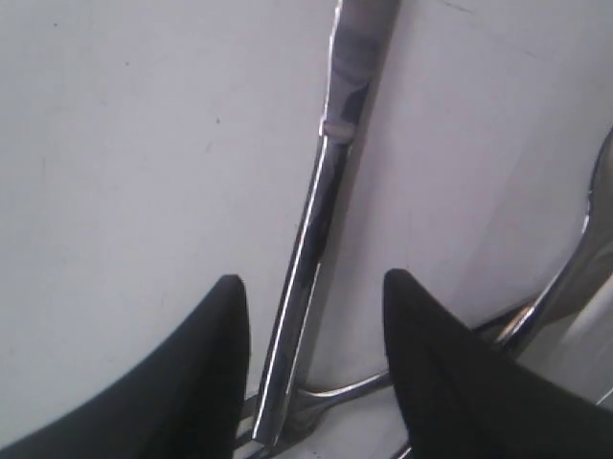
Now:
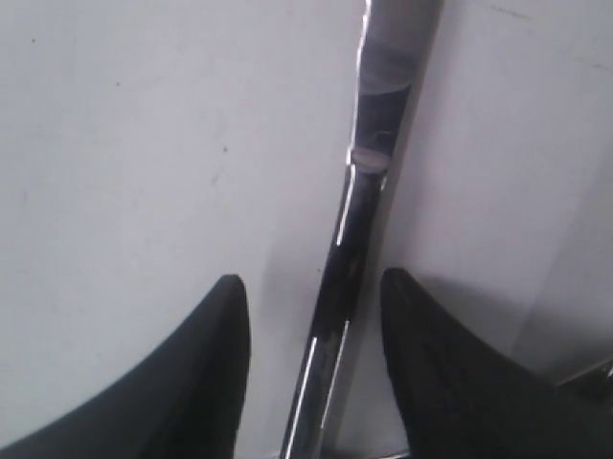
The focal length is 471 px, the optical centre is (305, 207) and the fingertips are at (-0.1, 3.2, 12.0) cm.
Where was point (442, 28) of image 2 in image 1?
[400, 21]
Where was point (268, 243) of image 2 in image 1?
[253, 203]
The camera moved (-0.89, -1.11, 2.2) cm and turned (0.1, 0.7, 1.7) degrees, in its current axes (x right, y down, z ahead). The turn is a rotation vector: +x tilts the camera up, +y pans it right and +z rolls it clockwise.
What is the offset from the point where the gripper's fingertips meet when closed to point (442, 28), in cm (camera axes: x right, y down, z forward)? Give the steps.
In image 1: (400, 21)
Lens distortion: small
Without the rotation = (400, 21) rotated by (-0.1, -0.7, -1.7) degrees = (388, 20)
Shift in x = 388 - 442 = -54 px
Pixels from centre = 388 - 305 = 83 px
Depth = (focal length · move right - pixels from centre · move ahead) / shift = (471 · (-0.89) - 83 · 2.2) / (-54) = (-419.19 - 182.6) / (-54) = -601.79 / (-54) = 11.1 cm
Right of the camera = (x - centre x) · depth / focal length = (442 - 305) · 11.1 / 471 = 3.2 cm
Down from the camera = (y - centre y) · depth / focal length = (28 - 207) · 11.1 / 471 = -4.2 cm
From the fingertips = (right, down, depth) - fingertips = (3.2, -4.2, 11.1) - (-0.1, 3.2, 12.0) = (3.3, -7.4, -0.9) cm
Between the fingers? no
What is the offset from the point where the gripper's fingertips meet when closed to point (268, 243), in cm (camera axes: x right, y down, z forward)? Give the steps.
In image 1: (253, 203)
Lens distortion: small
Without the rotation = (253, 203) rotated by (-0.1, -0.7, -1.7) degrees = (247, 205)
Shift in y = 205 - 243 = -38 px
Pixels from centre = 205 - 207 = -2 px
Depth = (focal length · move down - pixels from centre · move ahead) / shift = (471 · (-1.11) - (-2) · 2.2) / (-38) = (-522.81 - (-4.4)) / (-38) = -518.41 / (-38) = 13.6 cm
Right of the camera = (x - centre x) · depth / focal length = (268 - 305) · 13.6 / 471 = -1.1 cm
Down from the camera = (y - centre y) · depth / focal length = (243 - 207) · 13.6 / 471 = 1.0 cm
From the fingertips = (right, down, depth) - fingertips = (-1.1, 1.0, 13.6) - (-0.1, 3.2, 12.0) = (-1.0, -2.2, 1.6) cm
Between the fingers? no
